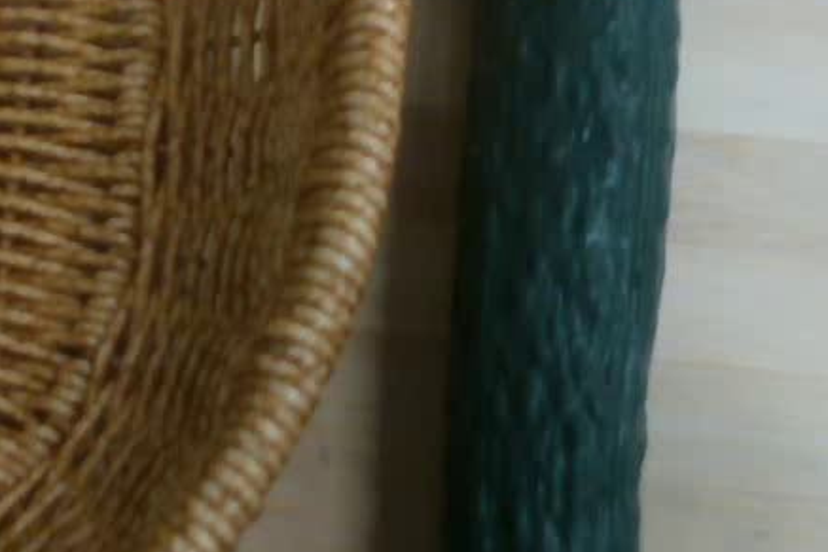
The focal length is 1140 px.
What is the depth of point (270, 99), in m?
0.212
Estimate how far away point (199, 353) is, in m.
0.210
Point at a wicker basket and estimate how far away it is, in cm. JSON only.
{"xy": [71, 207], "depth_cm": 22.2}
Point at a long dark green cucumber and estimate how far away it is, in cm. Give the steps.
Location: (573, 90)
Opposite edges: (451, 379), (644, 394)
Size in pixels = √((644 - 451)² + (394 - 379)²) = 194 px
Actual size ≈ 3.2 cm
Distance = focal length × actual size / size in pixels = 1140 × 3.2 / 194 = 18.8 cm
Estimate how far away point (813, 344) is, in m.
0.226
